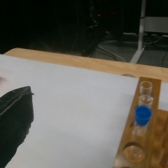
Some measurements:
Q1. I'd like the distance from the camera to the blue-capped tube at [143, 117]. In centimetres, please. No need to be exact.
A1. 15 centimetres

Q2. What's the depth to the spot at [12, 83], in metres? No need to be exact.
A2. 0.45 metres

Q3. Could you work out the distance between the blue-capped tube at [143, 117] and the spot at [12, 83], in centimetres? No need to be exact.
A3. 40 centimetres

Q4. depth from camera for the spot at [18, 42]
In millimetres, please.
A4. 1473 millimetres

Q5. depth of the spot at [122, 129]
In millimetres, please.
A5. 277 millimetres

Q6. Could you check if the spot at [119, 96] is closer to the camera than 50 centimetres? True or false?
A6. true

